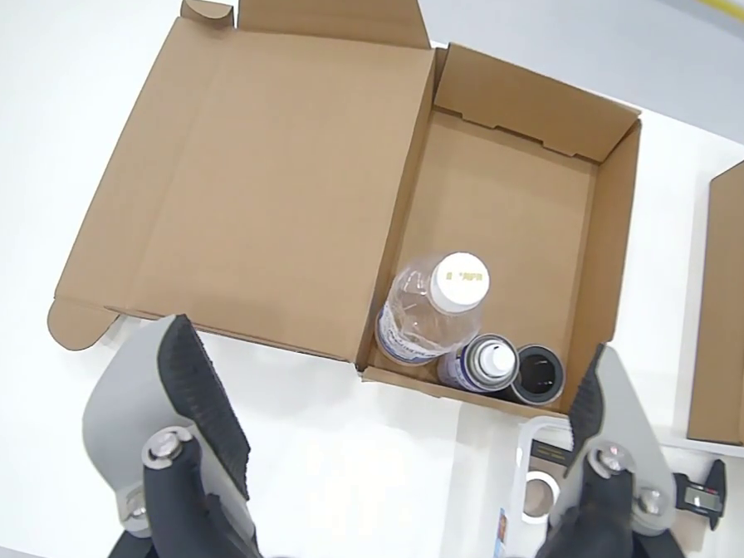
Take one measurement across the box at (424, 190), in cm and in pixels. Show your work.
Actual span ≈ 49.4 cm
Endpoints: (116, 147), (629, 220)
Span in pixels = √((629 − 116)² + (220 − 147)²) = 518 px
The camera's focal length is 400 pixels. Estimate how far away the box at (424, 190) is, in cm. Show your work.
Depth = focal length × actual span / span in pixels = 400 × 49.4 / 518 = 38.1 cm
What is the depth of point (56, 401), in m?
0.339
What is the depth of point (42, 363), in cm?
34.1
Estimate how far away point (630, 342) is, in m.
0.430
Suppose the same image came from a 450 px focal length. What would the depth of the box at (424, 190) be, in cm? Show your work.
Depth = focal length × actual span / span in pixels = 450 × 49.4 / 518 = 42.9 cm
